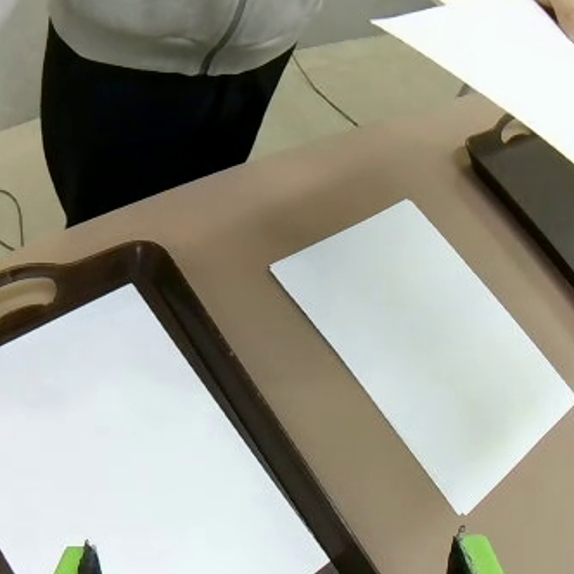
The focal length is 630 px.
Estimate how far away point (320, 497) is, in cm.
48.5
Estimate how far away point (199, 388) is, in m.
0.52
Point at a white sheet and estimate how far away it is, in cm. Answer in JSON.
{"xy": [443, 360], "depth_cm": 60.2}
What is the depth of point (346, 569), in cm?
47.7
